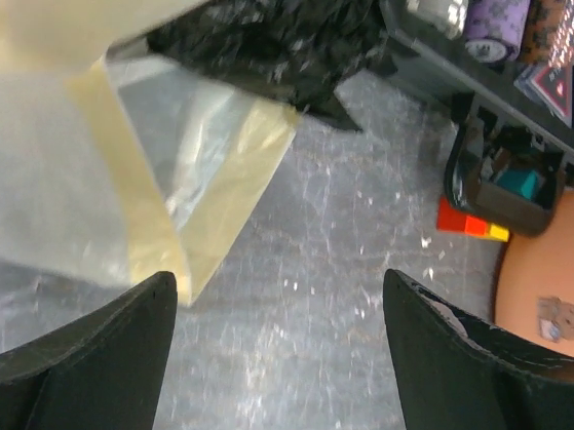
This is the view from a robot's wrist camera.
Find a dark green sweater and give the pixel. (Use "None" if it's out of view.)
None
